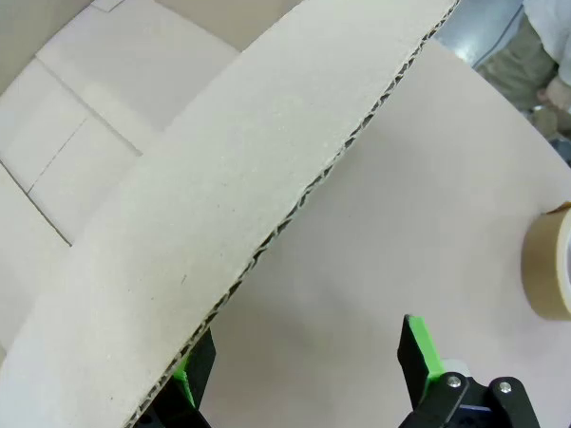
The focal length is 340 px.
what is distance of point 346,185 to the camera
Tell me briefly.
=> 26.6 cm.
Is the tape roll near 560,262 less than 50 cm out from the lens?
=> yes
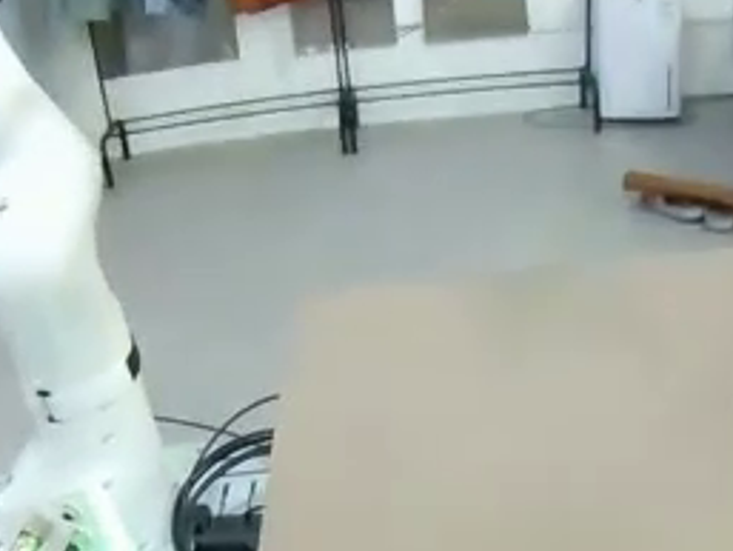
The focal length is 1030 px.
what is distance of point 175,4 to the camera
Tell me briefly.
=> 398.2 cm.
Is point 266,169 less than 900 cm out from the lens?
=> yes
